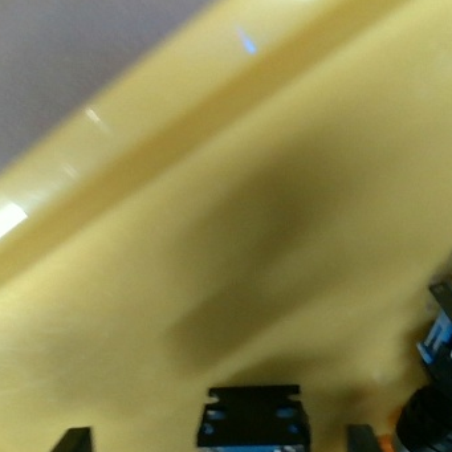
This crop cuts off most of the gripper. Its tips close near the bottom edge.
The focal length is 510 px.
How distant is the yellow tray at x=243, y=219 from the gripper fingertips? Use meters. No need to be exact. Looks like 0.07 meters.
